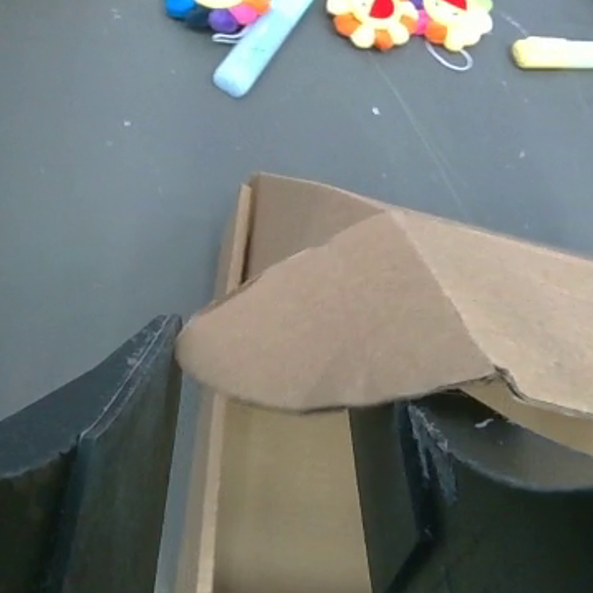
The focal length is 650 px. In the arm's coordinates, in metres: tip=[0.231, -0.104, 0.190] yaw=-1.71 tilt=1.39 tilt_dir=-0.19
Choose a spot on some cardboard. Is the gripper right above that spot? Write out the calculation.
Cardboard: pixel (356, 300)
Going straight down, the gripper lands at: (261, 331)
Error right in the image ≈ 0.006 m
Error up in the image ≈ -0.008 m (measured in the arm's xy plane; from this camera angle, the point appears above the landing spot)
Image right, in the arm's axes = (cos(yaw), sin(yaw)) = (cos(-1.71), sin(-1.71)) = (-0.139, -0.990)
Image up, in the arm's axes = (-sin(yaw), cos(yaw)) = (0.990, -0.139)
Move = error right × image right + error up × image up = 0.006 × (-0.139, -0.990) + (-0.008) × (0.990, -0.139) = (-0.009, -0.005) m
New position = tip + move = (0.231, -0.104) + (-0.009, -0.005) = (0.222, -0.109) m
Distance to move = √((-0.009)² + (-0.005)²) = 0.010 m
Lined up (within 0.02 m)? 0.010 < 0.02, so yes
